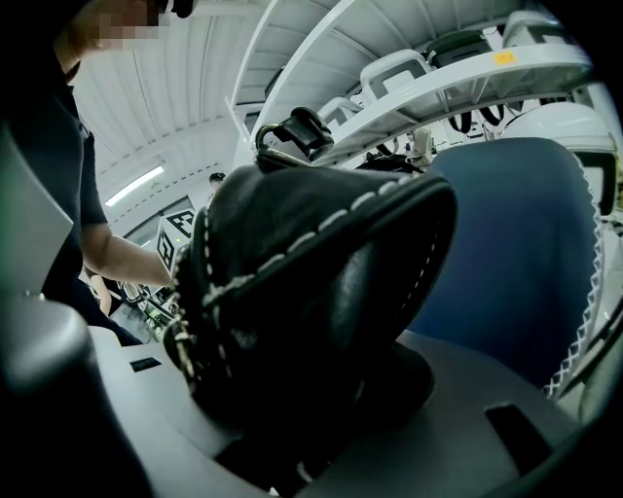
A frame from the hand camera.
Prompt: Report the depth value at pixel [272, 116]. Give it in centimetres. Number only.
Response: 74

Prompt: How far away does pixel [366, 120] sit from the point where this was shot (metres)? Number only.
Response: 0.38

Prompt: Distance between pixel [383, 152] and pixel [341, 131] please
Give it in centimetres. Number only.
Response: 66

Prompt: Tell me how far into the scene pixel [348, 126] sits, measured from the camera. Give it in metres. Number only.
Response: 0.44

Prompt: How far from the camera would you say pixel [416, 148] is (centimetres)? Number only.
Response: 141

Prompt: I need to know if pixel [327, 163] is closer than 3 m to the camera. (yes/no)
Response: Yes

